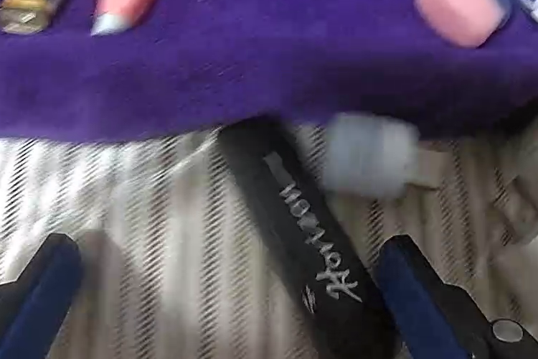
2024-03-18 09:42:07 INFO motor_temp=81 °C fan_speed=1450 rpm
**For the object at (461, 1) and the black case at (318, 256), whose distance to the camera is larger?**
The object at (461, 1).

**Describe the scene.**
A long black item with pale lettering lies on a striped, light-coloured fabric, next to a whitish object with a narrower end. A purple cloth stretches across the top with a few small items on it, some of them pink. The tips of a gripper show at the bottom, and the picture is somewhat blurry.

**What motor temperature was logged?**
81 °C

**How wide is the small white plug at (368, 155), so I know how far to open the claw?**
Approximately 23mm.

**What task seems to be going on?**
The gripper seems to be reaching for or handling the black item with lettering.

